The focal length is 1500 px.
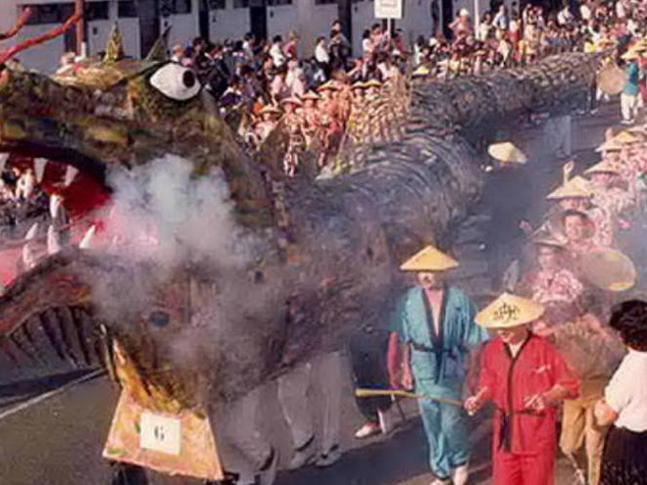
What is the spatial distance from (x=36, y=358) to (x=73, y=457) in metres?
2.39

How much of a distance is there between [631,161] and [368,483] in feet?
15.7

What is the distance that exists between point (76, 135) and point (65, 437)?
3663 mm

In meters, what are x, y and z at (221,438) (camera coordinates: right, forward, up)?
(-0.55, 8.09, -1.06)

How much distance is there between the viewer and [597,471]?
8.17m

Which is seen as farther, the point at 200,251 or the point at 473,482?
the point at 473,482

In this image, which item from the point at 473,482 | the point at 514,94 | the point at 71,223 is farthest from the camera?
the point at 514,94

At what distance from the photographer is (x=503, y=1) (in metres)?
37.8

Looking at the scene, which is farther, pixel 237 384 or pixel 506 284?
pixel 506 284

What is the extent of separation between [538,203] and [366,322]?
8371mm

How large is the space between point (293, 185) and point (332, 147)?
5.12 metres

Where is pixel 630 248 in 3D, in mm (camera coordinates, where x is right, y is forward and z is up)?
(2497, 12164, -48)

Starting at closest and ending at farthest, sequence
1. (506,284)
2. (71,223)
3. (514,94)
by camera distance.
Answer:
(71,223), (506,284), (514,94)

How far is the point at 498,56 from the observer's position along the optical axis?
21.7 m

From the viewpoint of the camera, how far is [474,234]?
51.9ft

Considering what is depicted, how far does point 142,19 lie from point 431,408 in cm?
1680

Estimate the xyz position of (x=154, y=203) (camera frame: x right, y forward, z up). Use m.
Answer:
(-0.80, 7.07, 0.18)

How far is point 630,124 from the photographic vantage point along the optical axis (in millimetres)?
23531

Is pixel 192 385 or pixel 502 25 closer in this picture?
pixel 192 385

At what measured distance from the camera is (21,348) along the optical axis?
7126 mm

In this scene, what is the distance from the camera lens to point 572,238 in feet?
29.6

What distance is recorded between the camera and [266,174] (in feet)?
25.6

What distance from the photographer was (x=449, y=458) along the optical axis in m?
8.66
